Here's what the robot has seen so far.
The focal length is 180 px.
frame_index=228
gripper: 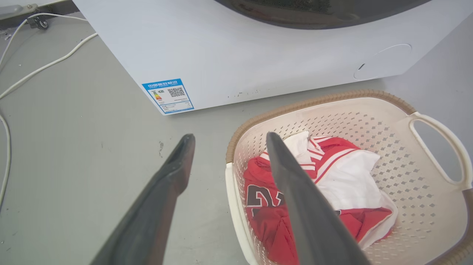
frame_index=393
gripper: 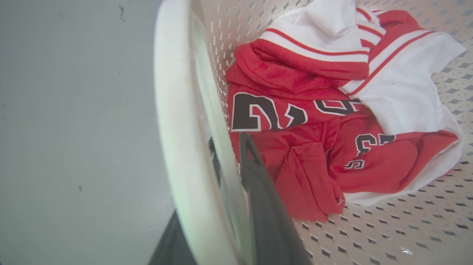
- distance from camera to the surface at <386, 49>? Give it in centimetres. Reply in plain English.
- 21.0 cm.
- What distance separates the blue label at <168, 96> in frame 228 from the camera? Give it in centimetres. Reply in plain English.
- Roughly 38.1 cm.
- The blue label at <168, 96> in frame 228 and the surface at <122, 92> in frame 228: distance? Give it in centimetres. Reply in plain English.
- 24.6 cm or so.
